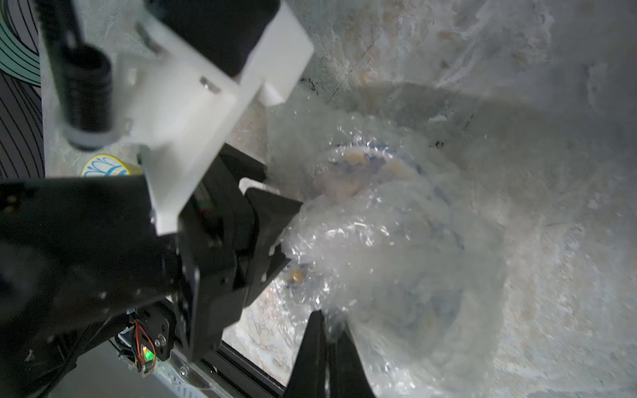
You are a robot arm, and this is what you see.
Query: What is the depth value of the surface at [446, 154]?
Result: Depth: 15.9 cm.
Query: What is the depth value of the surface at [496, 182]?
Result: Depth: 15.0 cm.
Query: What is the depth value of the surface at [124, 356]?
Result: Depth: 34.1 cm.
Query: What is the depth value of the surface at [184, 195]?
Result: Depth: 8.2 cm.
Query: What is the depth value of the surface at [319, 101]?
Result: Depth: 18.5 cm.
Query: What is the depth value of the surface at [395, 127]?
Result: Depth: 16.5 cm.
